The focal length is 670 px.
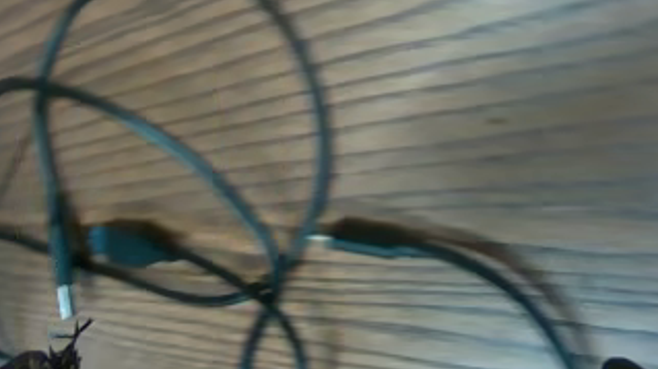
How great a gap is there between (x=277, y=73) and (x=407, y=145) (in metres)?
0.050

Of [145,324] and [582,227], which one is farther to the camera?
[145,324]

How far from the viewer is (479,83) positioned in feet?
0.630

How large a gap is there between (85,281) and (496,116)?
7.27 inches

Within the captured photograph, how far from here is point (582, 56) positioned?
7.01 inches

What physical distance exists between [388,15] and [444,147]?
0.142ft

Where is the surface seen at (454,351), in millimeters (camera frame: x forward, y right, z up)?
(216, 40, -53)

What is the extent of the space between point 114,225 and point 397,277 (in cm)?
11.8

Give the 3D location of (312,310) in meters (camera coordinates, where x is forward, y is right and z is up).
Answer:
(0.235, -0.006, -0.043)

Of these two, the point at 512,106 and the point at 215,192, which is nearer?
the point at 512,106

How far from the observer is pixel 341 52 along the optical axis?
208mm

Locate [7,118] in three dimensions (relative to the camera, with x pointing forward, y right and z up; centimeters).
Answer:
(28.1, -13.5, 2.8)

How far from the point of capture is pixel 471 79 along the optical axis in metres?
0.193

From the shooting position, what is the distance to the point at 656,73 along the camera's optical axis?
17.1cm

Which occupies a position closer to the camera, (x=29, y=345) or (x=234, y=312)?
(x=234, y=312)

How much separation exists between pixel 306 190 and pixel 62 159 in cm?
11.1

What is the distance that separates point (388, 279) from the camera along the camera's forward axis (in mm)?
220

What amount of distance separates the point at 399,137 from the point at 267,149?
0.048 metres

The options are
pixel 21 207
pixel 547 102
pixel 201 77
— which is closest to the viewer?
pixel 547 102

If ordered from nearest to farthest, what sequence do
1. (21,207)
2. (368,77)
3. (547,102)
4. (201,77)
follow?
(547,102) → (368,77) → (201,77) → (21,207)

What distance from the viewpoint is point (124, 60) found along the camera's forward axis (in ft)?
0.809

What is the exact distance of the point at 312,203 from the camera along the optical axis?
226 millimetres

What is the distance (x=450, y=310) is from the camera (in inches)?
8.38
